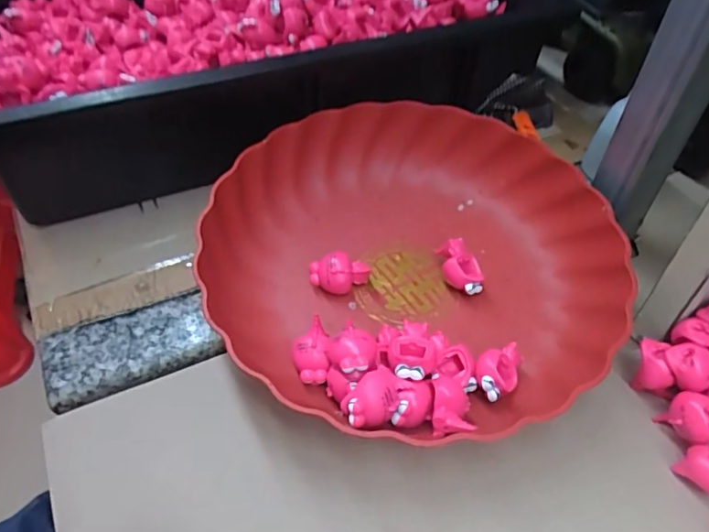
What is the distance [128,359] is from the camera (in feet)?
1.031

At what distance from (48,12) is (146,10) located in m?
0.082

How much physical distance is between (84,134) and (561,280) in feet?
1.032

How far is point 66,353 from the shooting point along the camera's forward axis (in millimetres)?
316

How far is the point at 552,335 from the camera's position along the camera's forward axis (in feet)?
1.080

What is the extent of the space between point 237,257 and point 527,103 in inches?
11.34

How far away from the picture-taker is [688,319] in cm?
29.4

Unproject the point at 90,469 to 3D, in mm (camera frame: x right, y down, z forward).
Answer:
(-135, 104, 276)

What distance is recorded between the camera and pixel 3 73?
37.6 centimetres

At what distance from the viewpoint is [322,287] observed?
1.112 ft

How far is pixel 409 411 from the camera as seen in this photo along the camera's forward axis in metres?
0.272

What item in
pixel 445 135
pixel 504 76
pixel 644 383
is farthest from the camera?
pixel 504 76

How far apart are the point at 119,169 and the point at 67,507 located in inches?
8.29

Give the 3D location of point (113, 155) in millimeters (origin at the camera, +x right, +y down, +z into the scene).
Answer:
(-157, -72, 356)

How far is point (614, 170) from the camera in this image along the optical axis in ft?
1.120

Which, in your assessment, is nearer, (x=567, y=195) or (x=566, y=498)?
(x=566, y=498)

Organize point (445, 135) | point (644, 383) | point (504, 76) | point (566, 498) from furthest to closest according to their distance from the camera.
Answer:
point (504, 76) → point (445, 135) → point (644, 383) → point (566, 498)

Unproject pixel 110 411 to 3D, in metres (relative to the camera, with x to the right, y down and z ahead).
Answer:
(-0.134, 0.080, 0.296)

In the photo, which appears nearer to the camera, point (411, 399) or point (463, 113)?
point (411, 399)

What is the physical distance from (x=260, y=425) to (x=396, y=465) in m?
0.079

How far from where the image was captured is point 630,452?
28.4 centimetres

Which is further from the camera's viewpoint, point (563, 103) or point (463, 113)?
point (563, 103)

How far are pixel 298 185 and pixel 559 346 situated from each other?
0.203 meters
